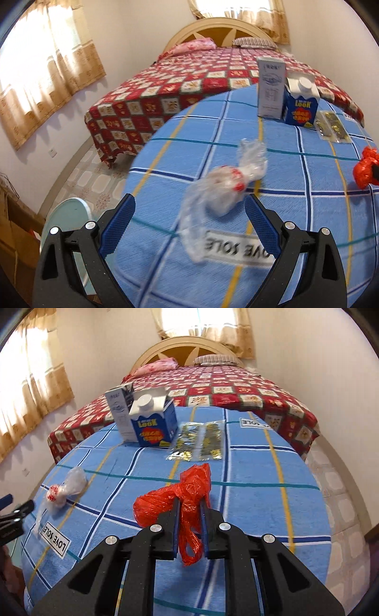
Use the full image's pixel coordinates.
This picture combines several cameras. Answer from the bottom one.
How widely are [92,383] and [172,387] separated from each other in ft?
7.26

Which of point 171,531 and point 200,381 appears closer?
point 171,531

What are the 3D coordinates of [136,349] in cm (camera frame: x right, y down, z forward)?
(-88.5, -196.0, 183.4)

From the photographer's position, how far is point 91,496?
20.4cm

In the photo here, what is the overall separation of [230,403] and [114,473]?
41.5 centimetres

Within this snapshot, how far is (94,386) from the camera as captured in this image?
191.4cm

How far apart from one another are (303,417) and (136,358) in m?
2.60

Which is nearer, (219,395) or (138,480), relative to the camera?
(138,480)

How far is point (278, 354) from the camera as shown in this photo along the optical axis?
59.63 inches

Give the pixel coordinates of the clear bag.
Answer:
(63, 488)

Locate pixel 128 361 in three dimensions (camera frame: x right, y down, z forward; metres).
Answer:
(-1.059, -1.813, 1.982)

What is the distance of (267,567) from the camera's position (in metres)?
0.04

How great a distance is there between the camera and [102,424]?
0.58 meters

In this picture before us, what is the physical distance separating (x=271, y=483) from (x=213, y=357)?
205.2cm

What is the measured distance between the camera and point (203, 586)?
0.323 feet

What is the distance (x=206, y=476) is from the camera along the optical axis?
0.13m

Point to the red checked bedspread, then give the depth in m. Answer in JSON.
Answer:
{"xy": [248, 393], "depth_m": 0.483}

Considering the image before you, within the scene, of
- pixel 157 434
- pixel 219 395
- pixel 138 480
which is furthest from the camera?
pixel 219 395

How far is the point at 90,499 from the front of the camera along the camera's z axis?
0.20 m
